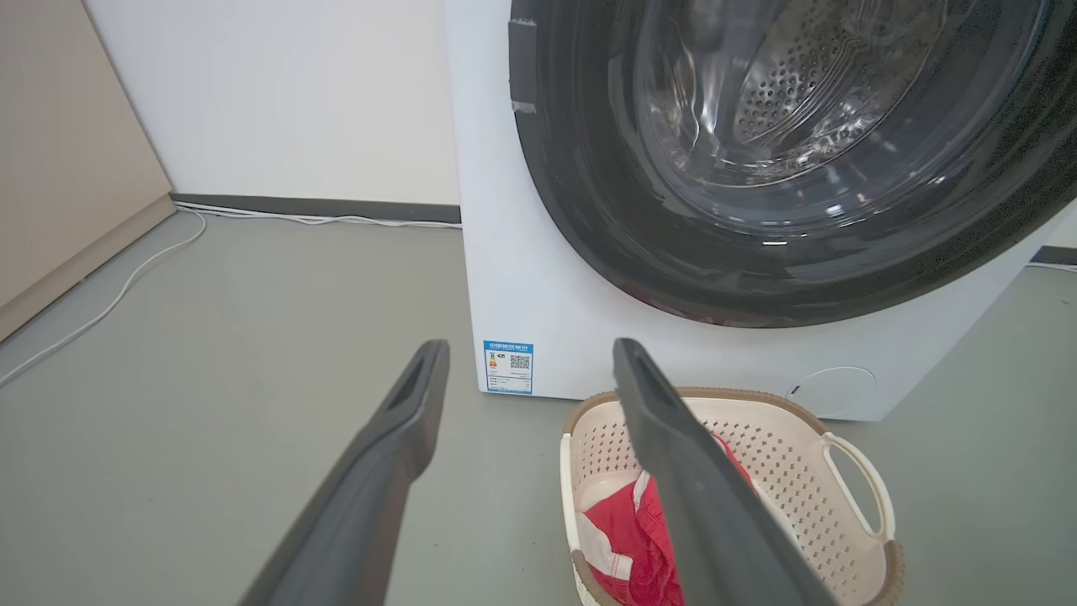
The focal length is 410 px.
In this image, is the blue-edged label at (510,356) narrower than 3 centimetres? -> nope
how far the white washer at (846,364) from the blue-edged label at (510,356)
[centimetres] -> around 44.2 centimetres
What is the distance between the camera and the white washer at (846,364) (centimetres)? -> around 52.5 centimetres
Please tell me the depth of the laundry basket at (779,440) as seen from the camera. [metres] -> around 0.494 metres
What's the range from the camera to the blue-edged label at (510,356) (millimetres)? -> around 582 millimetres
